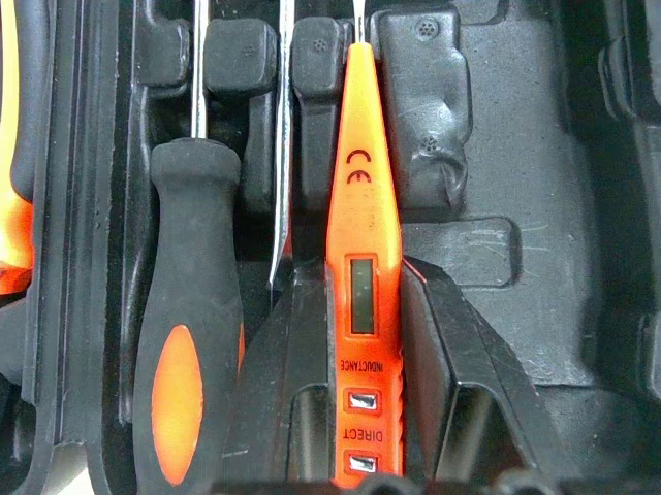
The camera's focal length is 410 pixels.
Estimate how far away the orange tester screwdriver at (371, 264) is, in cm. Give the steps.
Actual size ≈ 1.6 cm
Endpoints: (325, 265), (400, 264)
Apparent size = √((400 - 325)² + (265 - 264)²) = 75 px
Distance = focal length · actual size / apparent size = 410 · 1.6 / 75 = 8.7 cm
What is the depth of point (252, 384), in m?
0.06
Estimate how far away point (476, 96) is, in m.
0.11
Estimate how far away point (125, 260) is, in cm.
9.7
